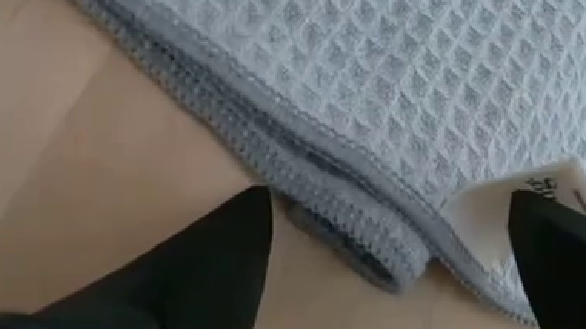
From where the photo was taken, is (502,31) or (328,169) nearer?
(328,169)

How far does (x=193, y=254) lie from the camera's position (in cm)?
7.9

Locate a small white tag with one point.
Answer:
(545,188)

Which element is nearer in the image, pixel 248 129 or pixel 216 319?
pixel 216 319

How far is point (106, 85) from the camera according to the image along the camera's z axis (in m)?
0.103

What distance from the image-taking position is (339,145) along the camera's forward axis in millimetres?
119

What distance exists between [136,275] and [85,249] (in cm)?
3.3

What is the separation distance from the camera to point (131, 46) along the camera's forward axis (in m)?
0.105

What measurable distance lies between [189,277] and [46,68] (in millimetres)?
54

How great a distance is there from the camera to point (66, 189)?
0.328 ft

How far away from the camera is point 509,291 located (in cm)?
13.0

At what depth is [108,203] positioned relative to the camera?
10.2 centimetres

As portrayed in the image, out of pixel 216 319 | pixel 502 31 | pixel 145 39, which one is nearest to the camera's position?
pixel 216 319

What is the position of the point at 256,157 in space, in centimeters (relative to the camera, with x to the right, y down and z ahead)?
(-0.8, -0.2, 11.2)

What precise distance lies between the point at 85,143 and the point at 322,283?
0.058m

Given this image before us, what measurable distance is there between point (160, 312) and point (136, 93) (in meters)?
0.053

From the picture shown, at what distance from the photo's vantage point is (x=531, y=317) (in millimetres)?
132

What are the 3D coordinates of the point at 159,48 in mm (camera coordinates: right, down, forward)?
(-28, -24, 107)
